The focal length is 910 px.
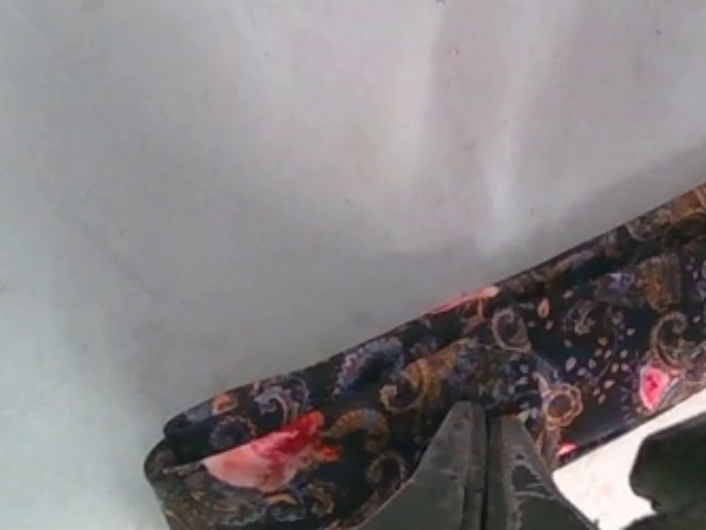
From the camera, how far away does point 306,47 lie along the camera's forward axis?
0.150 m

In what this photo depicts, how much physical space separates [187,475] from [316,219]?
0.150ft

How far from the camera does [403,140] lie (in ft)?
0.520

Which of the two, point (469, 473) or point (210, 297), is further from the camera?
point (210, 297)

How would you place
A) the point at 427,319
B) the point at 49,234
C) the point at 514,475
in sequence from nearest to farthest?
the point at 514,475
the point at 49,234
the point at 427,319

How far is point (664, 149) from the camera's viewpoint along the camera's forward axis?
0.593ft

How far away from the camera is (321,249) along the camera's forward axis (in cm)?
15.6

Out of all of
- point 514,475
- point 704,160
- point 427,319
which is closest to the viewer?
point 514,475

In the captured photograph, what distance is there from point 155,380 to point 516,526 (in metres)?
0.074

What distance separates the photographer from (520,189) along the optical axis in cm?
16.9

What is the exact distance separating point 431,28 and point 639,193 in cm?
5.6

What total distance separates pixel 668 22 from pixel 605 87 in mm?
20

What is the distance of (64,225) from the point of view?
14.0 cm

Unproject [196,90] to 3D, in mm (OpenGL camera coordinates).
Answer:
(-23, 26, -145)

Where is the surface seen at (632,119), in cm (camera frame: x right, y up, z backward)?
(5.5, 2.9, -17.6)

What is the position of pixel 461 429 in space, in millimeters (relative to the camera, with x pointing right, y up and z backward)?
(16, -24, -132)

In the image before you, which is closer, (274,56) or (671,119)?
(274,56)

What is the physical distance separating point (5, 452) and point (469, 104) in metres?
0.093

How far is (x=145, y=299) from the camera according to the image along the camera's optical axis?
0.146m

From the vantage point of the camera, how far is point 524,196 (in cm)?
17.0

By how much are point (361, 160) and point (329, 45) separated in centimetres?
1.9

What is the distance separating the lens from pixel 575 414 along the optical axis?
6.71 inches

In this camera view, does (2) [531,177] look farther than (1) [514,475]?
Yes
